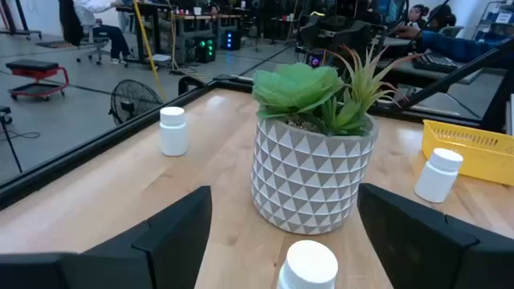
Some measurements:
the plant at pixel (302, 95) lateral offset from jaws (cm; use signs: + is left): -3.0
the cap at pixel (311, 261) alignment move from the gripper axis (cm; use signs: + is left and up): (-2.6, -8.1)
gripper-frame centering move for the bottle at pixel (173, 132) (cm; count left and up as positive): (13.9, -5.7)
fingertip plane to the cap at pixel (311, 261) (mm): 46
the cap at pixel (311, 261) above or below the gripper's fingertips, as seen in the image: below
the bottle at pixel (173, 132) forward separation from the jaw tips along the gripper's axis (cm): 27.7
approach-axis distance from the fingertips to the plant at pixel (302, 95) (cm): 15.2
